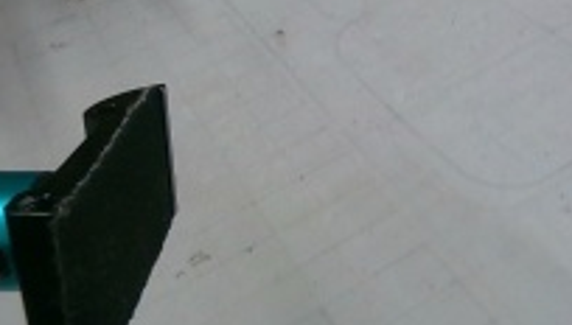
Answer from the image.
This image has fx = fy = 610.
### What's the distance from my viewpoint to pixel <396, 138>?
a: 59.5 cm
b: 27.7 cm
b

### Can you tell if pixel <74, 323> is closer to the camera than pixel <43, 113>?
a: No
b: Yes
b

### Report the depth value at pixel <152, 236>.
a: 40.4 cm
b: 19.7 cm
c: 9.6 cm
c

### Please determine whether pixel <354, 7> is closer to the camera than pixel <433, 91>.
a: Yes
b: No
b

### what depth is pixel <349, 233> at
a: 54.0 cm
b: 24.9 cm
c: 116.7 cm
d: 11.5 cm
b

